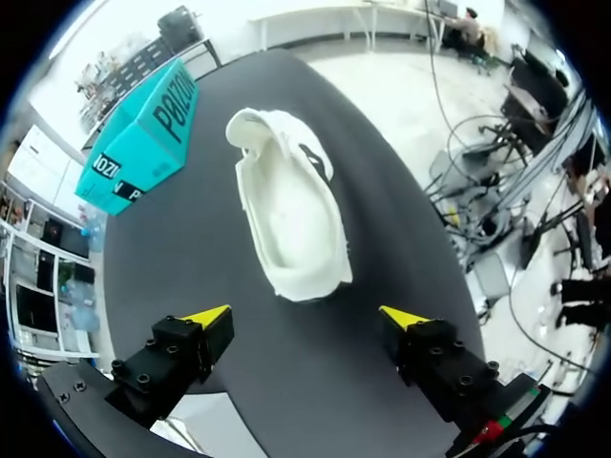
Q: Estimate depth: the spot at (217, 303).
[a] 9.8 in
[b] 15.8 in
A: a
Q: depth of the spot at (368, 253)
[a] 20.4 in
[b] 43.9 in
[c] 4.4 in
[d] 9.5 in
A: d
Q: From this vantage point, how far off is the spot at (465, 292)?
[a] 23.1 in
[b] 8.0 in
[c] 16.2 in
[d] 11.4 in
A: b
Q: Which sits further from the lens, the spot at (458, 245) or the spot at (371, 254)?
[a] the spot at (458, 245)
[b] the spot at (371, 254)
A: a
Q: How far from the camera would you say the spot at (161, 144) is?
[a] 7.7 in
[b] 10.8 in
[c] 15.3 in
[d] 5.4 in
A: b
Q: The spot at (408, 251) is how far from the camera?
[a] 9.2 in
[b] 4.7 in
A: a
